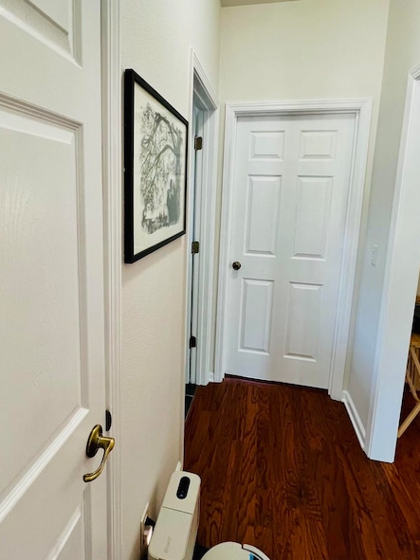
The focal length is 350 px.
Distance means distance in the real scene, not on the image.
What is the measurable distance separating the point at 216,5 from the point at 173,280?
179 centimetres

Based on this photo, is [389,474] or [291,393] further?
[291,393]

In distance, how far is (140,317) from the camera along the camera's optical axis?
1057mm

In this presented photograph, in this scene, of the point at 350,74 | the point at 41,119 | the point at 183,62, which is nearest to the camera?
the point at 41,119

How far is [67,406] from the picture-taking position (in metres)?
0.69

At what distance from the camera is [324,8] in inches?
80.5

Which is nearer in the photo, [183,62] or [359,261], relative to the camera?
[183,62]

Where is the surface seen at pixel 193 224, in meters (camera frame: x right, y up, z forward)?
(-0.12, 0.41, 2.43)

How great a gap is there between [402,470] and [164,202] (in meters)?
1.98

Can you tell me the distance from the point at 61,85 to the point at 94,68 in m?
0.14

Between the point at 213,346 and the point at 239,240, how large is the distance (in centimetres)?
84

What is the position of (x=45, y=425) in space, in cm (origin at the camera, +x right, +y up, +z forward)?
(-29, -25, 62)

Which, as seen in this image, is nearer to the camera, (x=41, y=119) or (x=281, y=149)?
(x=41, y=119)

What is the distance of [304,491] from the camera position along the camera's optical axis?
1.92 meters

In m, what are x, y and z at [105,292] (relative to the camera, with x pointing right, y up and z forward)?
(-0.24, -0.02, 0.79)

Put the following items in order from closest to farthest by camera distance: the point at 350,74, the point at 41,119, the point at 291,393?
1. the point at 41,119
2. the point at 350,74
3. the point at 291,393

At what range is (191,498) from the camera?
136 cm

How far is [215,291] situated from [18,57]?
2266mm

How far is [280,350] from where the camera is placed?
2752 millimetres

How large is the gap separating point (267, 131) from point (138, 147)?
175 cm

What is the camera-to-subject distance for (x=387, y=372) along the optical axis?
6.66 ft

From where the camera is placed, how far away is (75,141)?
61 cm

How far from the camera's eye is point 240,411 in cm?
247
